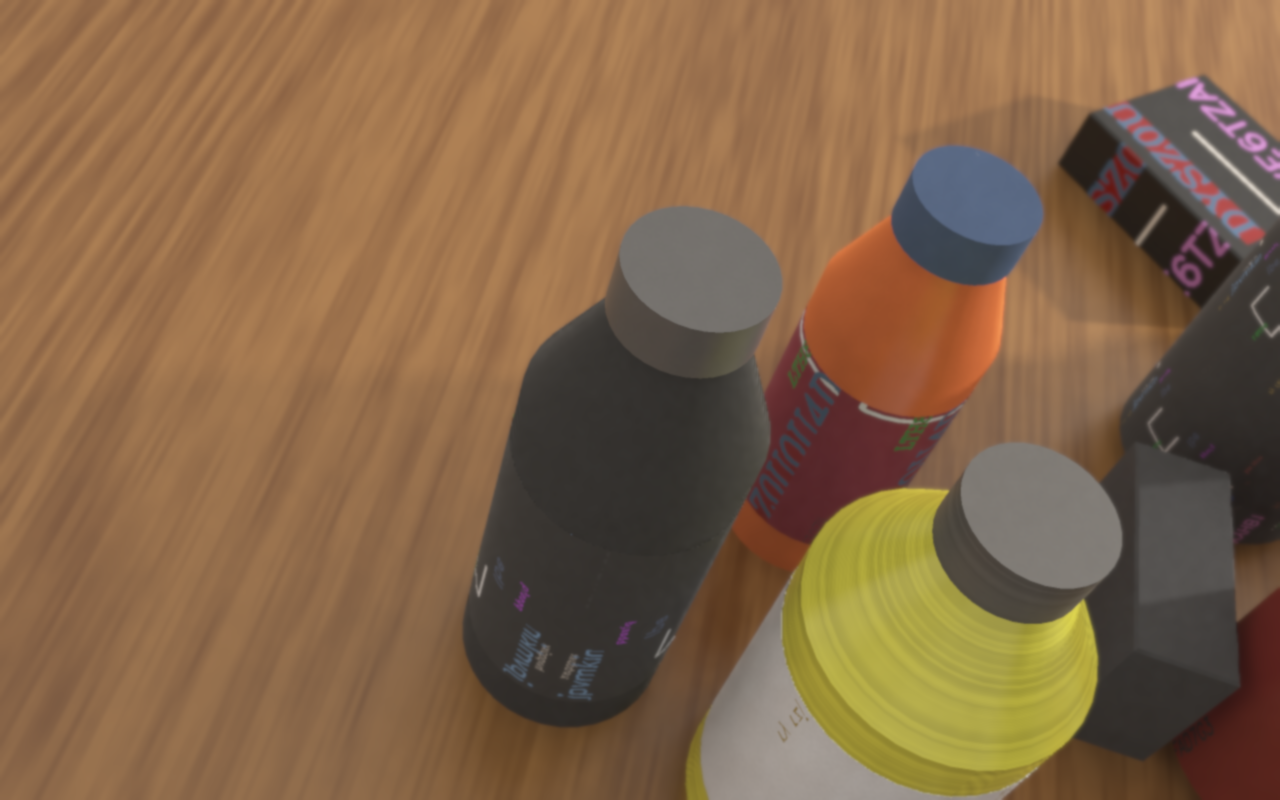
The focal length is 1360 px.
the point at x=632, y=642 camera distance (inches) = 12.0
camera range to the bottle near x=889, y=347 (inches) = 12.1
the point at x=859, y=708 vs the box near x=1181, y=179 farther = box near x=1181, y=179
